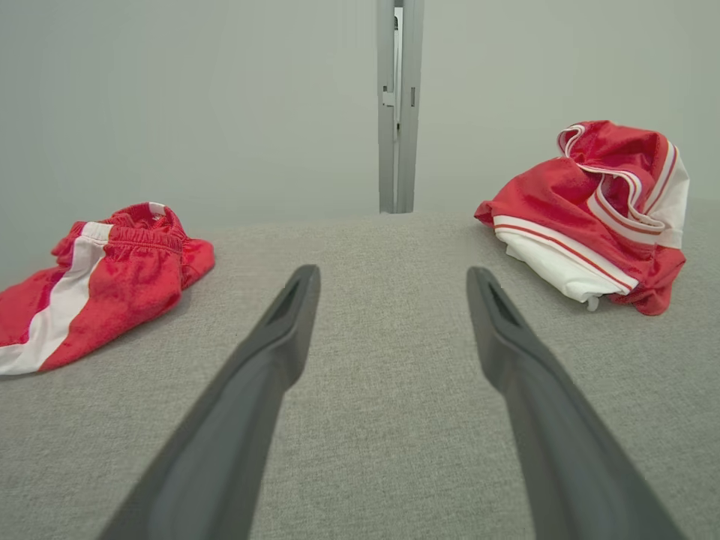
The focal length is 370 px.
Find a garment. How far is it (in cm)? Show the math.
Location: (586, 214)
Edge pixels: (541, 163), (682, 264)
Apparent size = sqrt((682 - 541)^2 + (264 - 163)^2) = 173 px
Physical size: about 15.3 cm
Distance = focal length * physical size / apparent size = 370 * 15.3 / 173 = 32.7 cm
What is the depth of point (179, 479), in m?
0.053
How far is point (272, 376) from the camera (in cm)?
7.5
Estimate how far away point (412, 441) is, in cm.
21.2
